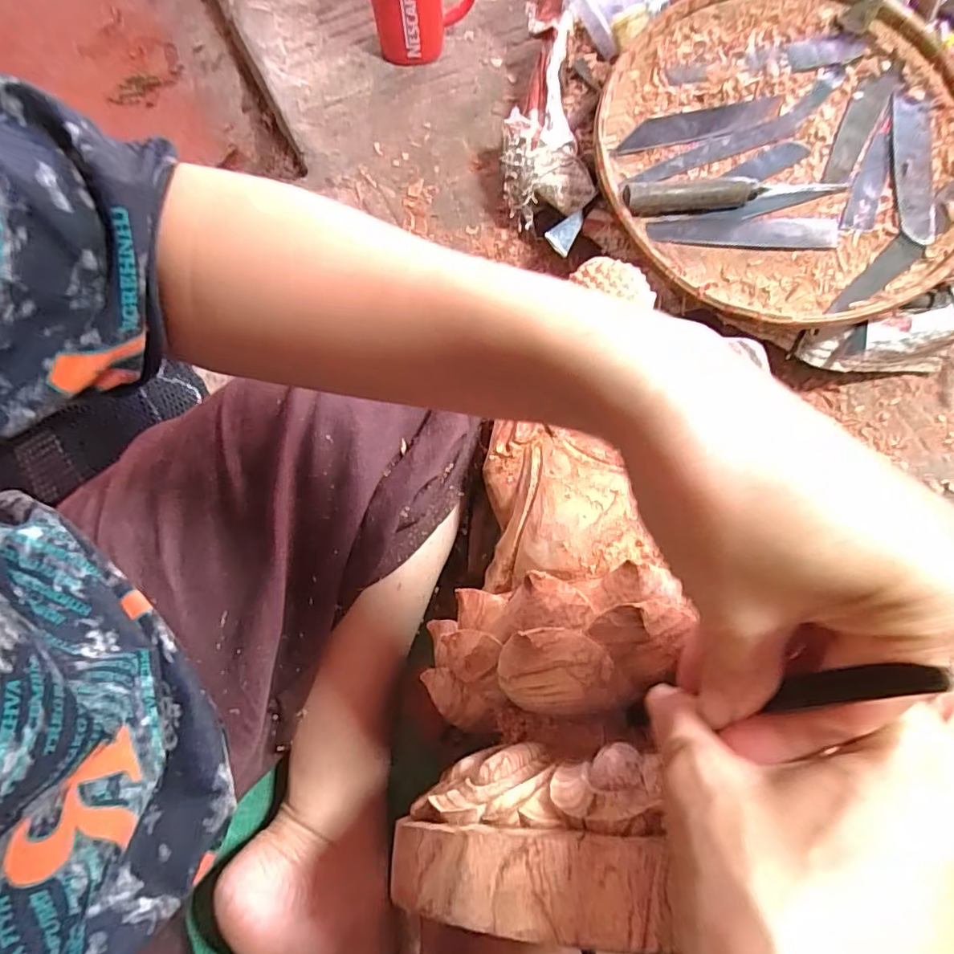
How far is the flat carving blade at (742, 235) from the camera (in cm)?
41.7
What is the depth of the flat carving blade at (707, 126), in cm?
43.5
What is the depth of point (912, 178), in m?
0.417
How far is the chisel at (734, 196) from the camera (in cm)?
41.5
